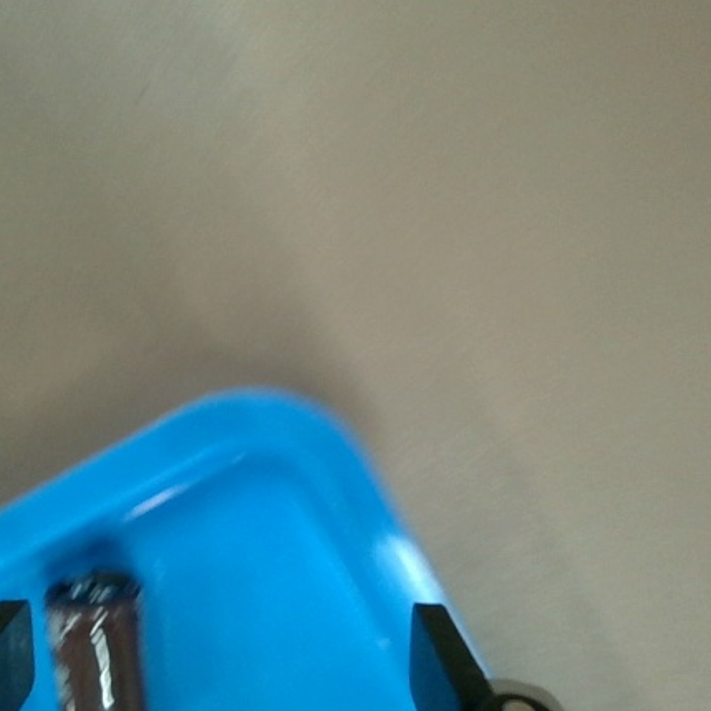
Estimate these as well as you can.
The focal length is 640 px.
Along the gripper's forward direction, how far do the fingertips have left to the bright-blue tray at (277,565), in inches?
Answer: 1.8 inches.
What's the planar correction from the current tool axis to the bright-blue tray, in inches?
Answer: 0.6 inches to the right, then 0.1 inches up.
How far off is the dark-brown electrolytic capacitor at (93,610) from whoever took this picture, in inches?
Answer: 7.4 inches.
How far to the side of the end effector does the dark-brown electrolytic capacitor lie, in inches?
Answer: 1.6 inches to the left.
